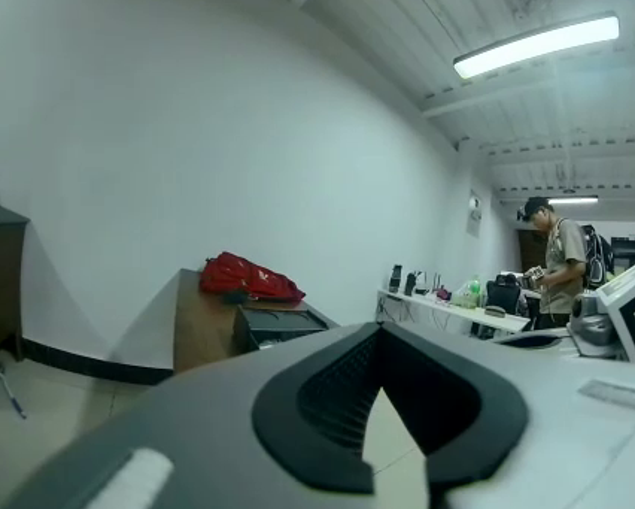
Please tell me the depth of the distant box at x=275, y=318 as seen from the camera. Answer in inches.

26.9 inches

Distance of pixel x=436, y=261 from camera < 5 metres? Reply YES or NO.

YES

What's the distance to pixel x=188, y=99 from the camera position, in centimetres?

103.8 centimetres

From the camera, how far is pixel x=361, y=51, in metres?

1.493 metres

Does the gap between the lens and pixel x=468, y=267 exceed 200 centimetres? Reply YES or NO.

YES

